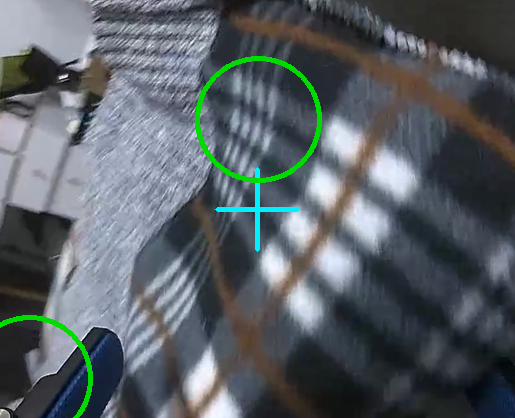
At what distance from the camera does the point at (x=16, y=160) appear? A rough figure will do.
1.3 meters

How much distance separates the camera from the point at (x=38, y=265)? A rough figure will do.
2.0 meters

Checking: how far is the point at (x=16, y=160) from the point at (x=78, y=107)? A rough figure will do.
0.4 meters

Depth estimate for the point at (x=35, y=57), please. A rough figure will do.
1.3 meters

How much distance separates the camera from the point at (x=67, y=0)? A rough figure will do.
1.5 meters

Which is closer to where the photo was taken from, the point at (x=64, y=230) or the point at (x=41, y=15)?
the point at (x=41, y=15)

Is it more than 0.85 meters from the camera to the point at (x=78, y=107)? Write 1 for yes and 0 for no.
1

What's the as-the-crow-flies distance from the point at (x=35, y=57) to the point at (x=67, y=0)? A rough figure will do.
0.4 meters

